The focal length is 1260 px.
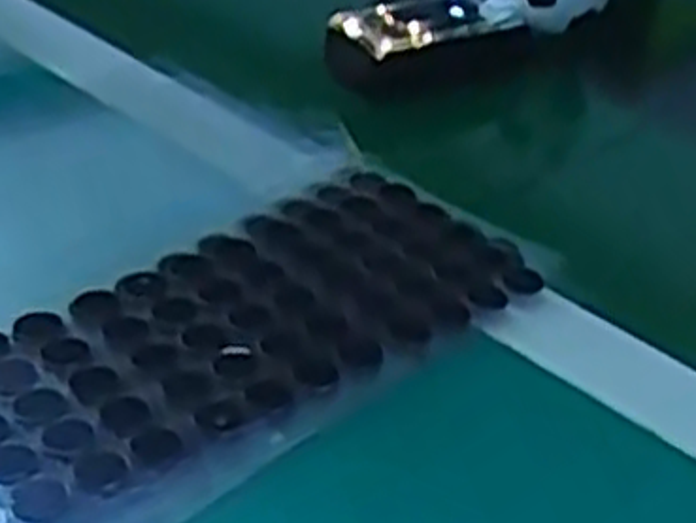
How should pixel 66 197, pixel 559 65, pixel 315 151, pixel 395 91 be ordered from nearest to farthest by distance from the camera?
pixel 66 197
pixel 315 151
pixel 395 91
pixel 559 65

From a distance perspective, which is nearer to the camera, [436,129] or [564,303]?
[564,303]

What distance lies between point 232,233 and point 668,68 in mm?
853

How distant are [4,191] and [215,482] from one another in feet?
0.613

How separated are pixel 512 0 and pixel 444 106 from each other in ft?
0.229

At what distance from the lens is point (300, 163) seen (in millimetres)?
540

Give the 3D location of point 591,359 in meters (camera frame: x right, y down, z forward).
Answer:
(0.086, 0.035, 0.445)

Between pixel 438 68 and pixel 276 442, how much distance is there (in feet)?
0.947

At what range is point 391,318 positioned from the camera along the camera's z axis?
0.447 meters

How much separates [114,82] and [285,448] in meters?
0.252

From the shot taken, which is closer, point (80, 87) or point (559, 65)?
point (80, 87)

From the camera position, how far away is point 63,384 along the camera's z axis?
410 mm

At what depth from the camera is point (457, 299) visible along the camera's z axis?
45.9 centimetres

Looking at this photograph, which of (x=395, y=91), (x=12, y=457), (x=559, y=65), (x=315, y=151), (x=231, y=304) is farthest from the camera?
(x=559, y=65)

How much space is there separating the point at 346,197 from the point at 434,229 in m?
0.041

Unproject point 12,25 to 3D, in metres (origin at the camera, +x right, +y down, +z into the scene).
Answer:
(-0.162, -0.114, 0.628)

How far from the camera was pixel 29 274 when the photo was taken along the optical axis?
45.8 centimetres

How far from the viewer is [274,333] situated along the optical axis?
0.436 meters

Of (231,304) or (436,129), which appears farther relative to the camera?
(436,129)

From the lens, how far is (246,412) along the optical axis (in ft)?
1.332

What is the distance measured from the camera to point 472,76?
2.129 ft

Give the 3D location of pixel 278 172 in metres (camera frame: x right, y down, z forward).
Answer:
(-0.029, -0.037, 0.526)

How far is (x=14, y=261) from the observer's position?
0.464 meters
